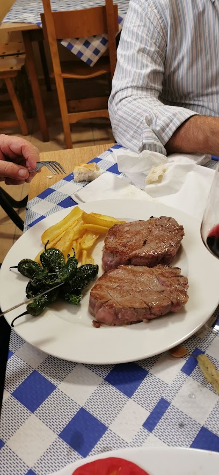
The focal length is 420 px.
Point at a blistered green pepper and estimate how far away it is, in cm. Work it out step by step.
Position in the image: (39, 304)
Edges: (11, 323), (58, 291)
Size in pixels = √((58 − 11)² + (323 − 291)²) = 57 px
Physical size ≈ 7.0 cm
Distance from the camera = focal length × physical size / size in pixels = 420 × 7.0 / 57 = 51.6 cm
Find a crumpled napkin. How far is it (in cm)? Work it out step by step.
Position in the image: (164, 191)
Edges: (75, 193), (211, 181)
Size in pixels = √((211 − 75)² + (193 − 181)²) = 137 px
Physical size ≈ 23.8 cm
Distance from the camera = focal length × physical size / size in pixels = 420 × 23.8 / 137 = 73.0 cm
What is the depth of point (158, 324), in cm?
50.7
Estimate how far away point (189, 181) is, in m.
0.71
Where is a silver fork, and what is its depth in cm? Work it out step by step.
Position in the image: (50, 167)
Edges: (36, 165), (65, 170)
Size in pixels = √((65 − 36)² + (170 − 165)²) = 29 px
Physical size ≈ 5.0 cm
Distance from the camera = focal length × physical size / size in pixels = 420 × 5.0 / 29 = 72.4 cm
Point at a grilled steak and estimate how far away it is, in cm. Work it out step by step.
Position in the image: (137, 294)
Edges: (89, 304), (187, 284)
Size in pixels = √((187 − 89)² + (304 − 284)²) = 100 px
Physical size ≈ 12.2 cm
Distance from the camera = focal length × physical size / size in pixels = 420 × 12.2 / 100 = 51.2 cm
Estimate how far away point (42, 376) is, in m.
0.50
